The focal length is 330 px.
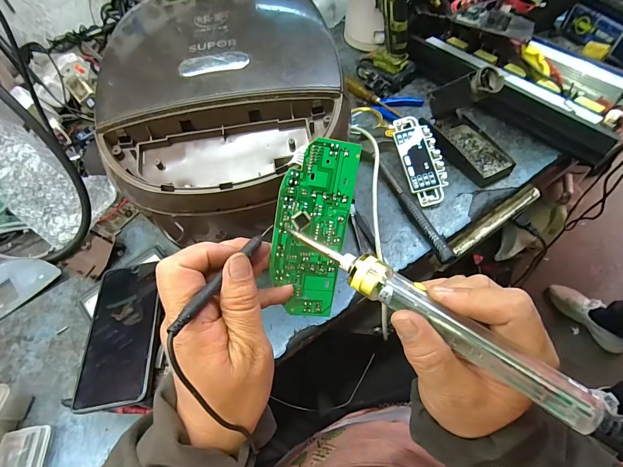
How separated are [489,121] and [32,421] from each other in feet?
2.681

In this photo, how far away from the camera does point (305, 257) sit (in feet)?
0.962

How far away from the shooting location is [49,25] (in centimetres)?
70.0

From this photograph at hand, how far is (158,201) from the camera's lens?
277 mm

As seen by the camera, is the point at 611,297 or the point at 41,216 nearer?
the point at 41,216

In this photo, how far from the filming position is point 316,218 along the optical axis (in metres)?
0.287

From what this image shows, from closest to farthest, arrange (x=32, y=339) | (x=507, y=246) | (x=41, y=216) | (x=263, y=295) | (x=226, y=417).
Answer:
(x=226, y=417) → (x=263, y=295) → (x=32, y=339) → (x=41, y=216) → (x=507, y=246)

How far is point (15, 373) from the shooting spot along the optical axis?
417 millimetres

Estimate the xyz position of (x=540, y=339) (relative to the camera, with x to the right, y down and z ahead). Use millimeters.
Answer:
(129, 60, 189)

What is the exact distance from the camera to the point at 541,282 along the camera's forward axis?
1.374 metres

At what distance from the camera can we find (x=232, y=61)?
31.1 centimetres

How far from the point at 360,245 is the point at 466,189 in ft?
0.662

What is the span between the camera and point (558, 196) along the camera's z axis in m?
1.187

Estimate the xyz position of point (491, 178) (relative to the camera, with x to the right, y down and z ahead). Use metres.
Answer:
(0.287, -0.087, 0.532)

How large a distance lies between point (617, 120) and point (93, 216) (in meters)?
0.845

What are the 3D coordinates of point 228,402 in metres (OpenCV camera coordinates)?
(-0.051, 0.103, 0.205)

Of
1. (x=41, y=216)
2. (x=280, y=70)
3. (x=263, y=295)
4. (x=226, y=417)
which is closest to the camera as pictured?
(x=226, y=417)

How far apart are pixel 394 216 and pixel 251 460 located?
0.380 metres

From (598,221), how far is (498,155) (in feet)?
4.143

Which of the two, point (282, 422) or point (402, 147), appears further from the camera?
point (402, 147)

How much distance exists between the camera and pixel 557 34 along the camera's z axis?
75.2 cm

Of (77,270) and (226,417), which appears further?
(77,270)

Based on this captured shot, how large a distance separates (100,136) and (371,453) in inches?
15.92
